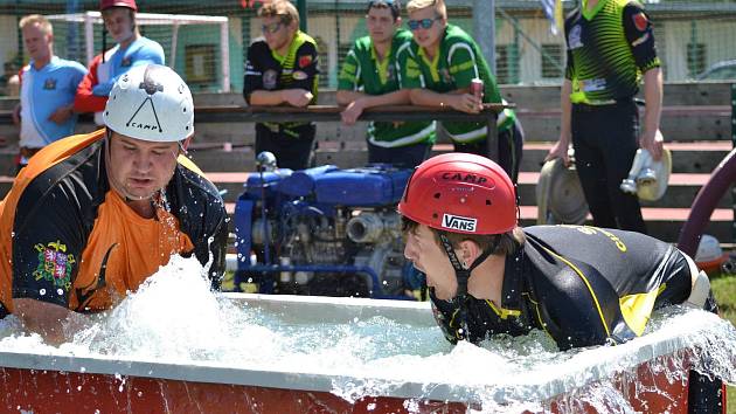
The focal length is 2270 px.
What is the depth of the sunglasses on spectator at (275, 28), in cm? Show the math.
Opposite edges: (261, 29), (288, 24)
Real size ≈ 19.5 cm
Size in the image = √((288 − 261)² + (29 − 24)²) = 27 px
Distance from the camera = focal length × real size ÷ size in the image = 2270 × 19.5 ÷ 27 = 1639.4 cm
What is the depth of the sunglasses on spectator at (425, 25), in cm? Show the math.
Opposite edges: (407, 22), (438, 20)
Real size ≈ 19.9 cm
Size in the image = √((438 − 407)² + (22 − 20)²) = 31 px
Distance from the camera = focal length × real size ÷ size in the image = 2270 × 19.9 ÷ 31 = 1457.2 cm
